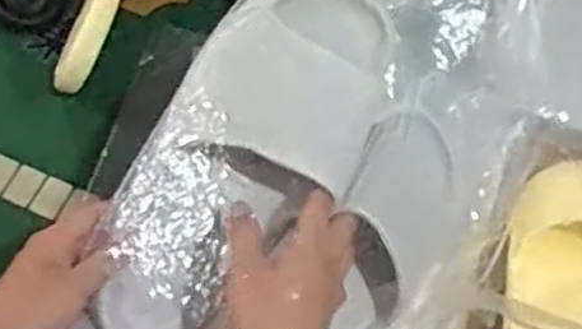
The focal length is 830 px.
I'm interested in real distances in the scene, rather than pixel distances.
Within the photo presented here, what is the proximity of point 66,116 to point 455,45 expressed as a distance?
1.255ft

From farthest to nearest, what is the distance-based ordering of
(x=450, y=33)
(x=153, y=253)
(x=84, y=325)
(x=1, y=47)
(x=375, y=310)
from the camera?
(x=1, y=47) > (x=450, y=33) > (x=84, y=325) > (x=375, y=310) > (x=153, y=253)

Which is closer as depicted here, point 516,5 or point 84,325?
point 84,325

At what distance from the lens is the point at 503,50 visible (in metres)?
0.785

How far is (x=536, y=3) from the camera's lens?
2.723ft

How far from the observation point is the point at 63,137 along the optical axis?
81.1cm

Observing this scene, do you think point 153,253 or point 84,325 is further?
point 84,325

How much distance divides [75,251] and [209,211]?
0.282 feet

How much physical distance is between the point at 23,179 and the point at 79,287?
1.053 ft

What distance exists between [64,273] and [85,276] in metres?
0.013

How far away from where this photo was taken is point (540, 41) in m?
0.811

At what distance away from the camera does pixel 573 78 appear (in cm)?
80.3

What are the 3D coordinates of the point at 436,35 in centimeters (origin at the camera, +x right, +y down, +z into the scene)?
(13.6, -12.2, 77.9)

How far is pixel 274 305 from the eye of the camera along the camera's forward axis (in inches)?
18.80

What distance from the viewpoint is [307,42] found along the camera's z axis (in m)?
0.567

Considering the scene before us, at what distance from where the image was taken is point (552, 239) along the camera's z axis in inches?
27.92

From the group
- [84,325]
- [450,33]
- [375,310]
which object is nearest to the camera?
[375,310]

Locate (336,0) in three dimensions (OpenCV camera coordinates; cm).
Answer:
(3.1, -11.2, 57.0)

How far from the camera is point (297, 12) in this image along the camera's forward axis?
55.9 cm

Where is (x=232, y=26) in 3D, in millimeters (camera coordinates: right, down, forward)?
(-39, -91, 548)

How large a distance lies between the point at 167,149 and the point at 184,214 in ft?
0.149

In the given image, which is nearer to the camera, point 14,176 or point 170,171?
point 170,171

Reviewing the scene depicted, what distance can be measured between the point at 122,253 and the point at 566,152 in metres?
0.463
